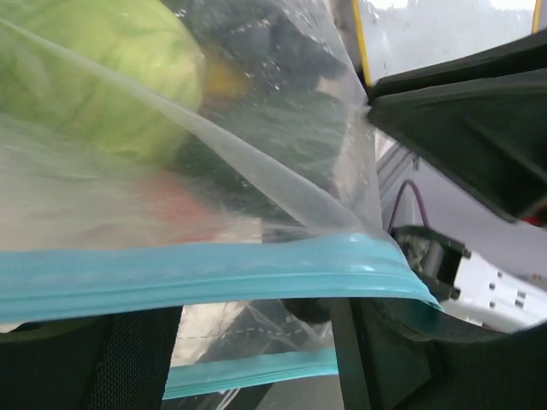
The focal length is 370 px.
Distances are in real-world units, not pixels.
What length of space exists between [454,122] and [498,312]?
29.5 cm

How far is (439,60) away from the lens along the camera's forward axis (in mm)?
440

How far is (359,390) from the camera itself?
98mm

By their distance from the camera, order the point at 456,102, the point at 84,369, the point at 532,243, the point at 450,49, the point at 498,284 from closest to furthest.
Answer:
1. the point at 84,369
2. the point at 456,102
3. the point at 498,284
4. the point at 450,49
5. the point at 532,243

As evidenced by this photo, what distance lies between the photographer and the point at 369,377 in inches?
3.46

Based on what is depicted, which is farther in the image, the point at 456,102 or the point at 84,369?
the point at 456,102

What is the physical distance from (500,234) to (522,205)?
592 millimetres

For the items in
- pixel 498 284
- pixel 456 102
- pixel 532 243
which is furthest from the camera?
pixel 532 243

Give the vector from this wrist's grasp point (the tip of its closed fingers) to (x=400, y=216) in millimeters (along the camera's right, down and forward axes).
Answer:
(225, 0, 485)

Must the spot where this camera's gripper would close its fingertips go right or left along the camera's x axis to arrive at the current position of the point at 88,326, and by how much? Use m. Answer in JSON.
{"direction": "left", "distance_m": 0.030}

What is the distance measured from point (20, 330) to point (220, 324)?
28.2cm

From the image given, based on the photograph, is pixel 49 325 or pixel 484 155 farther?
pixel 484 155

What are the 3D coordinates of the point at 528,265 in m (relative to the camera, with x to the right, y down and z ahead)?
(0.448, 0.106, 0.641)

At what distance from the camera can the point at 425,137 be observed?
0.163 m

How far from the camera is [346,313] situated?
113 mm

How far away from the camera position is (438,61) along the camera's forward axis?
0.440 metres

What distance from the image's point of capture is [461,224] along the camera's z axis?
700mm

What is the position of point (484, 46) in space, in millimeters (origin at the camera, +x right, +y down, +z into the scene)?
(250, -188, 436)

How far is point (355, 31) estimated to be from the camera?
17.08 inches

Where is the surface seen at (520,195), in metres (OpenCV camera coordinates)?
(0.109, -0.004, 0.163)

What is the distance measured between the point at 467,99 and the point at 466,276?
28.2cm

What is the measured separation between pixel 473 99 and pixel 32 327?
164mm

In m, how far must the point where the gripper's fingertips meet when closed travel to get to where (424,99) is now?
0.094

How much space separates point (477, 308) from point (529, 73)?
0.966ft

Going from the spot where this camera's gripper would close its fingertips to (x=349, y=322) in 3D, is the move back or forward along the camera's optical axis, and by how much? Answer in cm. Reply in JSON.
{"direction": "back", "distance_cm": 3.9}

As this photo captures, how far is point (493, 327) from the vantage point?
0.379 m

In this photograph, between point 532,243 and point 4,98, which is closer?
point 4,98
